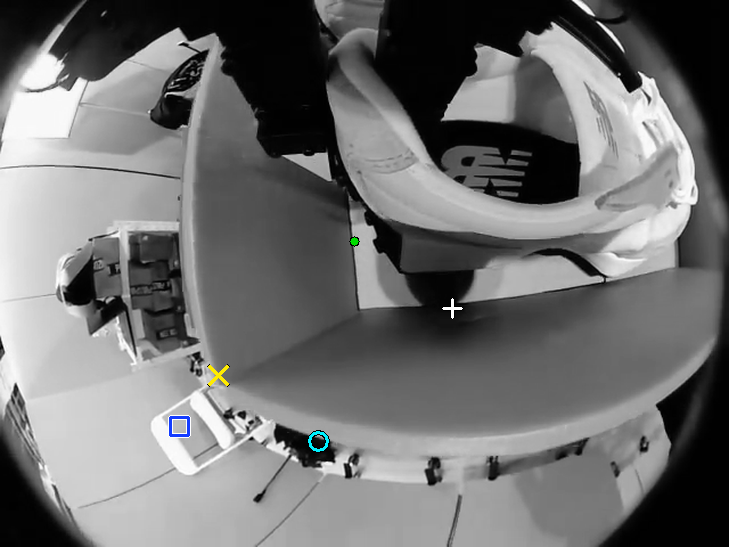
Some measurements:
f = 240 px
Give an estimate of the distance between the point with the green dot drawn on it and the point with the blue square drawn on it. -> 194.0 centimeters
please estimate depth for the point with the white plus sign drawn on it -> 14.9 centimeters
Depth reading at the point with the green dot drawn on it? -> 19.1 centimeters
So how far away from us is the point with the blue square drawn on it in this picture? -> 111.7 centimeters
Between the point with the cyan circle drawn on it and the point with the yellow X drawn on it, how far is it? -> 147.8 centimeters
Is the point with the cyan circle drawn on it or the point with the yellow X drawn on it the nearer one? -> the point with the yellow X drawn on it
